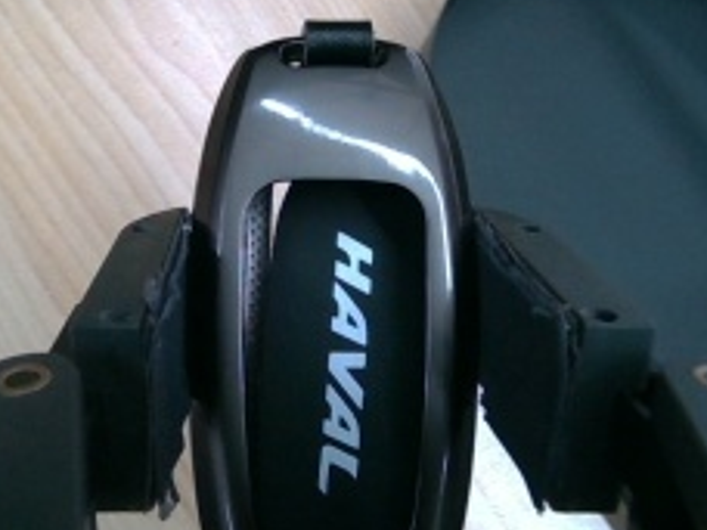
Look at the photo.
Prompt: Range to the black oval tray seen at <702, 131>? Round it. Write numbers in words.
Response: Twenty-four centimetres.

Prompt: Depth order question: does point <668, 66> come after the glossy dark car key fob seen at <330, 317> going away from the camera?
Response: Yes.

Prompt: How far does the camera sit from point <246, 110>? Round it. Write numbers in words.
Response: Eight centimetres.

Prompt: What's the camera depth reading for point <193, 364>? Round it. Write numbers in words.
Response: Nine centimetres.

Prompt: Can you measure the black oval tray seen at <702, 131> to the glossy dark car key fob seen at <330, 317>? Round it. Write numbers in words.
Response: Twenty-one centimetres.

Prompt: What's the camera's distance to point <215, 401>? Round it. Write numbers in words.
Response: Eight centimetres.

